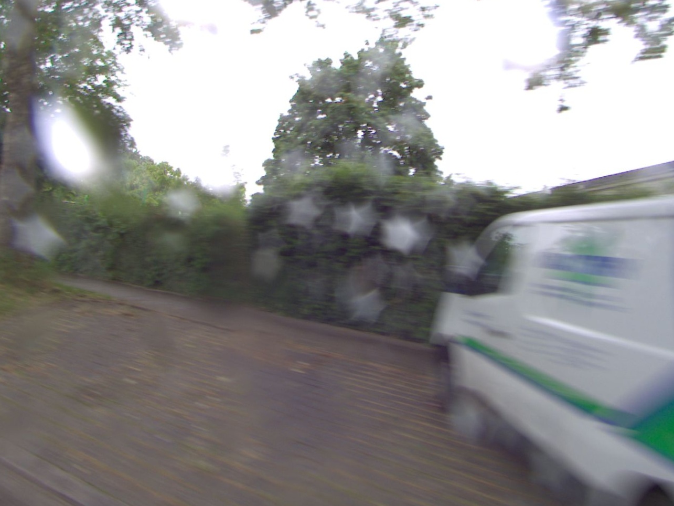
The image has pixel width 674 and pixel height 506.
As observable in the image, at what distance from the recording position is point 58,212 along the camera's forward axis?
14.3 meters

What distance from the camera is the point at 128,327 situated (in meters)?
7.56

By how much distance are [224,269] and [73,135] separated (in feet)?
35.2

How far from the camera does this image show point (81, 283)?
11.6m

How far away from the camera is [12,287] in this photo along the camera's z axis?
8.54m

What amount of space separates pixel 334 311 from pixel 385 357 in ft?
8.16

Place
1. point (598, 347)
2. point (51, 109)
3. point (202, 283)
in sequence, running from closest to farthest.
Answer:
1. point (598, 347)
2. point (202, 283)
3. point (51, 109)

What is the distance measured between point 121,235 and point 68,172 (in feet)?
20.6

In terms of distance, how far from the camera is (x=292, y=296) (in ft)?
33.8

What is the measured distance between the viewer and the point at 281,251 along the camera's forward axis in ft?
33.7

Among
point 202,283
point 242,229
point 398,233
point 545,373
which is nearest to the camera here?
point 545,373

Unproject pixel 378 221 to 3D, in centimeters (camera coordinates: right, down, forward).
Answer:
(75, -55, 948)

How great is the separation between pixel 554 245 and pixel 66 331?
6325 mm

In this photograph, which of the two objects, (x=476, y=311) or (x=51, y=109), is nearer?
(x=476, y=311)

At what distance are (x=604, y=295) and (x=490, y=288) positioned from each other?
5.95 ft

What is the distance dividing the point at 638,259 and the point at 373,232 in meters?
6.98

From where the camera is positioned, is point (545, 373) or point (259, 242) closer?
point (545, 373)

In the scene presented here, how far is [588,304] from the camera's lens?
290 cm

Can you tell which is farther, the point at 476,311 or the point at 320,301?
the point at 320,301

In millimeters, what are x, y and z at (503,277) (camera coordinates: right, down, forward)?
(1232, 179, 3853)

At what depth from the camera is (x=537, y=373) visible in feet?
11.0

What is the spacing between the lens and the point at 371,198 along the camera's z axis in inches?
363

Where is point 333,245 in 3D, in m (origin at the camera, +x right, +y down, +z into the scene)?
(-0.07, -0.12, 9.62)
